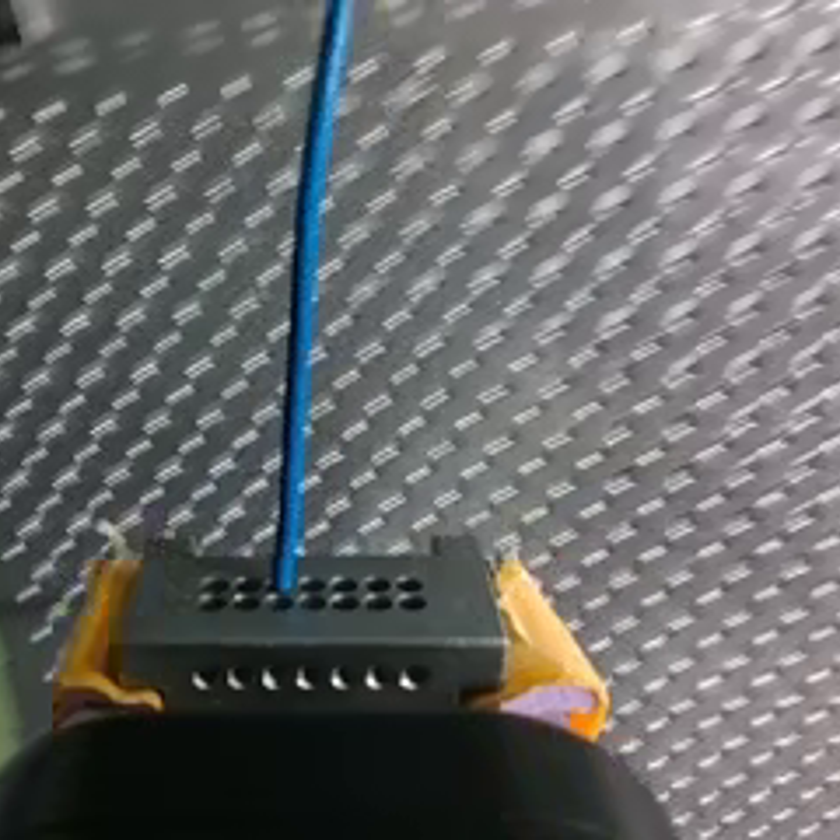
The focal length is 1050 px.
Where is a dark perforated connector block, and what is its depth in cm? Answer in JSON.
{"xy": [379, 638], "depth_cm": 11.0}
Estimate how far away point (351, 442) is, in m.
0.376
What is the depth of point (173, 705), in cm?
11.3
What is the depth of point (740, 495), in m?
0.371
